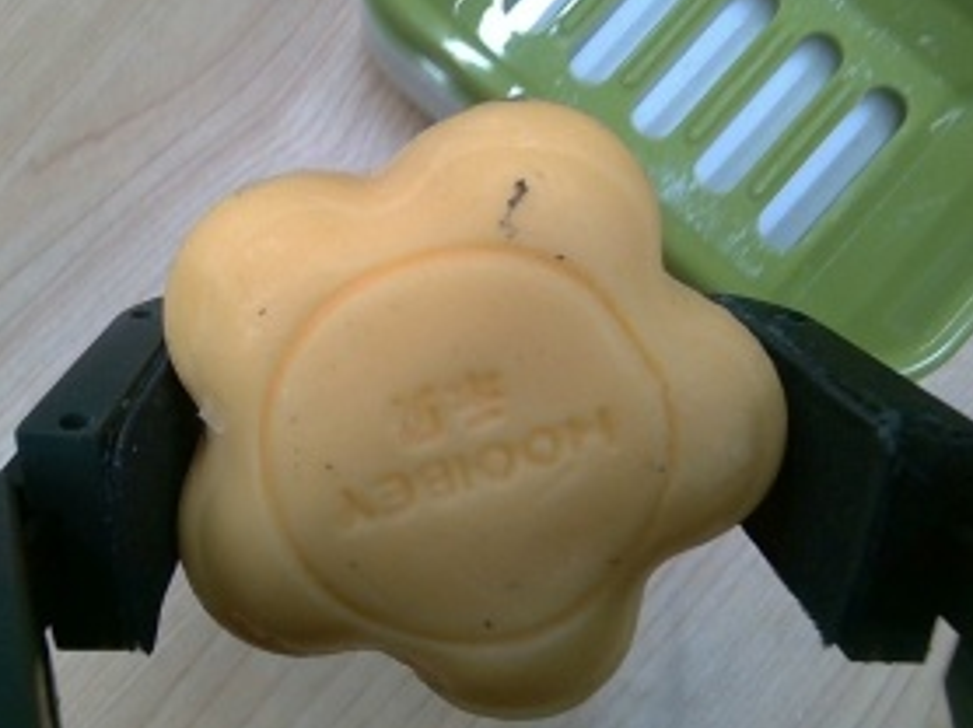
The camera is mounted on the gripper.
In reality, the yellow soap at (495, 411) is 6 cm wide.
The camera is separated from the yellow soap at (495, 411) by 6 cm.
